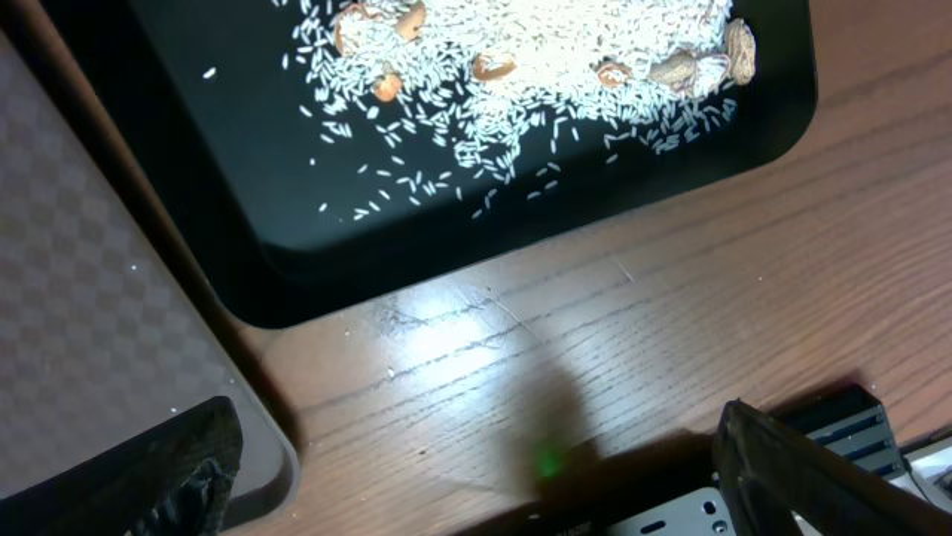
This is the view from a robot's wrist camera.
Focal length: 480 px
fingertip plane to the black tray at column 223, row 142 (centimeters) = 16.4
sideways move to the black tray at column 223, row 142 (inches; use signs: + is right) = -4.8
